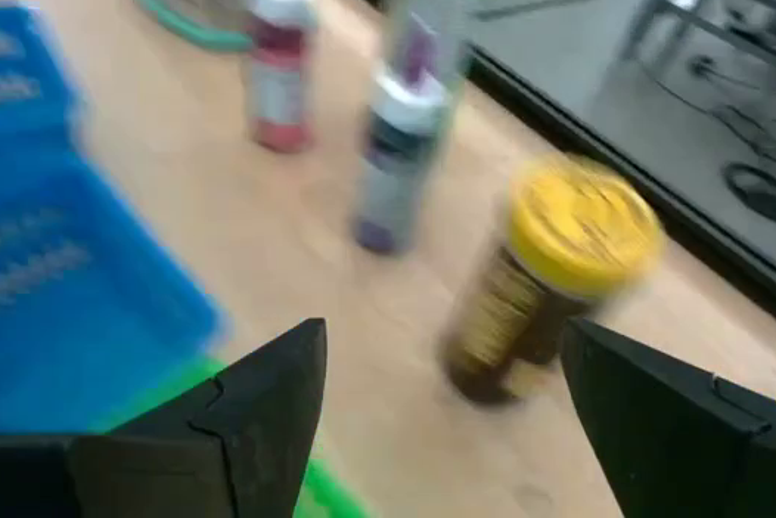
Q: Would it be a mistake to say the bottle located at (278, 112) is farther from the camera than the yellow-lidded jar?
A: No.
Q: Which way does the bottle located at (278, 112) slide in the picture if it's pulled away from the yellow-lidded jar, left or right?
A: Left.
Q: Pulled directly away from the camera, would the bottle located at (278, 112) lead the way ahead of the yellow-lidded jar?
A: Yes.
Q: With the camera turned upside down around its lens axis, which side of the bottle located at (278, 112) would the yellow-lidded jar be on, left or right?
A: Left.
Q: Ranked by vertical place in the image, with rank 1 nearest the top edge, which of the yellow-lidded jar or the bottle located at (278, 112) has the lower-numbered rank?
A: The bottle.
Q: Scanning the photo from top to bottom, do you reach the yellow-lidded jar before the bottle located at (278, 112)?
A: No.
